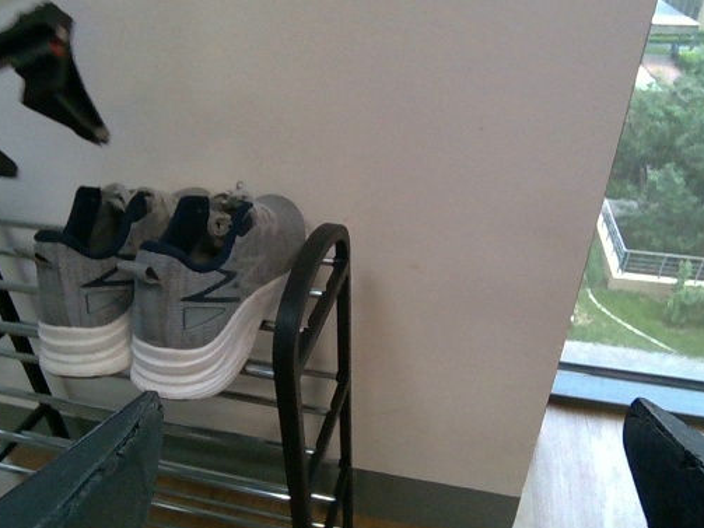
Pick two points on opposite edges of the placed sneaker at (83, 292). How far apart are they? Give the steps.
True size ≈ 15.7 cm
Endpoints: (60, 374), (115, 185)
Size in pixels = √((115 − 60)² + (374 − 185)²) = 197 px
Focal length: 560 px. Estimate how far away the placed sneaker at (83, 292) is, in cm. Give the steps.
Distance = focal length × true size / size in pixels = 560 × 15.7 / 197 = 44.6 cm
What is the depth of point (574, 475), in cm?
99.3
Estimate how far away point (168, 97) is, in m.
0.533
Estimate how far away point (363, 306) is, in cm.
62.0
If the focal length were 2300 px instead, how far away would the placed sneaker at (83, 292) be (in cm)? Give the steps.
Distance = focal length × true size / size in pixels = 2300 × 15.7 / 197 = 183.3 cm
